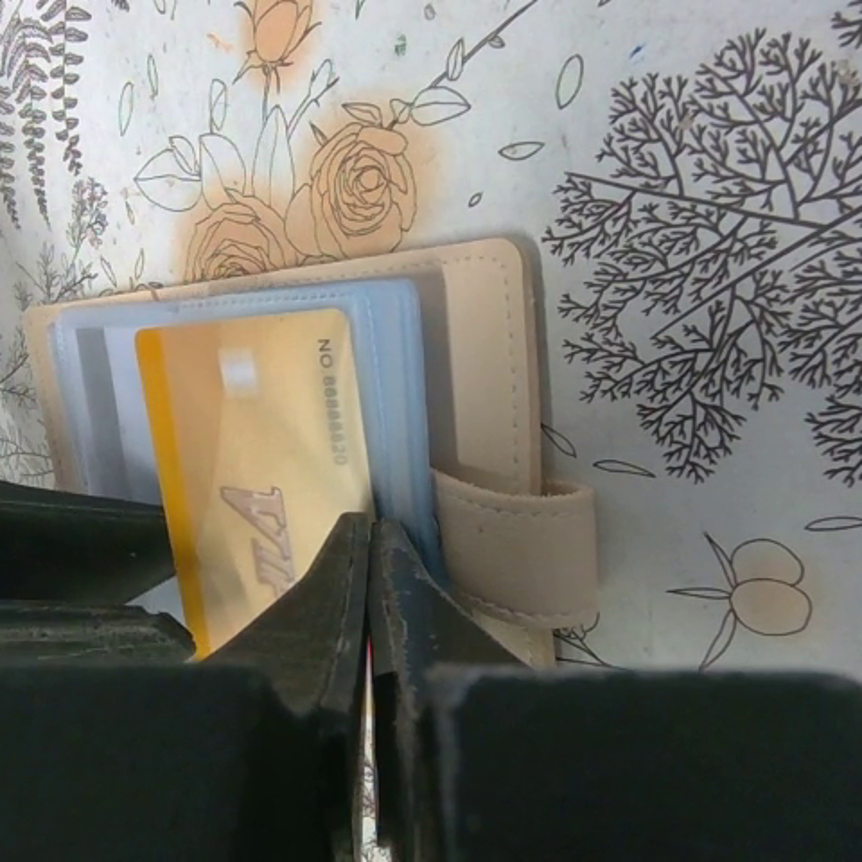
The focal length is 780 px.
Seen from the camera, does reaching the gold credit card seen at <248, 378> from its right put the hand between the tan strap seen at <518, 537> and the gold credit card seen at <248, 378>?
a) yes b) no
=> a
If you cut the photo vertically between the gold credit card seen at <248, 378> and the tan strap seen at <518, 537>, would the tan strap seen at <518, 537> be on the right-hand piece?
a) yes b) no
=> a
